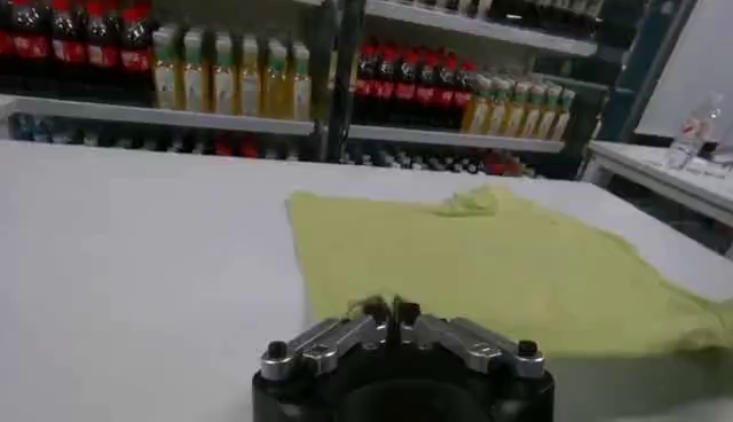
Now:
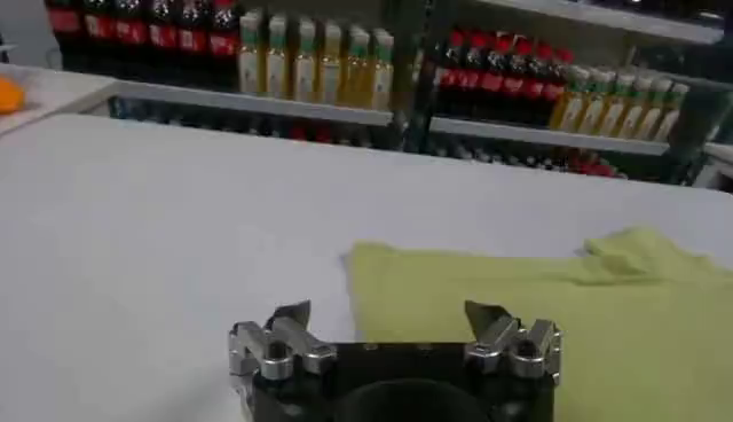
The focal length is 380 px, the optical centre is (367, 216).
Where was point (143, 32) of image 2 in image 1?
[46, 47]
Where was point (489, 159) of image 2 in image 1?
[410, 163]
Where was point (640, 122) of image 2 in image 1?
[539, 123]
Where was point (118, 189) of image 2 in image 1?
[14, 212]
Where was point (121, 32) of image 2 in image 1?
[21, 47]
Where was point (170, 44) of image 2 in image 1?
[76, 59]
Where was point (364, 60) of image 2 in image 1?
[283, 73]
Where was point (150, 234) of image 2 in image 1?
[47, 253]
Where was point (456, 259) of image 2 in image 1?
[341, 256]
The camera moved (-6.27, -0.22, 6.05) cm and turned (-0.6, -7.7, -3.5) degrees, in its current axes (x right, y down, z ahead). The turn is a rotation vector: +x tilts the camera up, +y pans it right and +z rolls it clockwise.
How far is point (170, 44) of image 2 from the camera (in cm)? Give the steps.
In image 1: (76, 59)
Lens distortion: small
With the camera's turn undone = (76, 59) rotated by (0.6, 7.7, 3.5) degrees = (158, 53)
Parallax in x = 158 - 170 = -12 px
Pixels from centre = 158 - 367 = -209 px
Depth = (focal length * move right - pixels from centre * move ahead) / parallax = (380 * (-6.27) - (-209) * 6.05) / (-12) = (-2382.6 - (-1264.45)) / (-12) = -1118.15 / (-12) = 93.2 cm
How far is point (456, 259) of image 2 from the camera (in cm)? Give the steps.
In image 1: (341, 256)
Lens distortion: small
With the camera's turn undone = (341, 256) rotated by (0.6, 7.7, 3.5) degrees = (390, 252)
Parallax in x = 390 - 456 = -66 px
Pixels from centre = 390 - 367 = 23 px
Depth = (focal length * move right - pixels from centre * move ahead) / parallax = (380 * (-6.27) - 23 * 6.05) / (-66) = (-2382.6 - 139.15) / (-66) = -2521.75 / (-66) = 38.2 cm
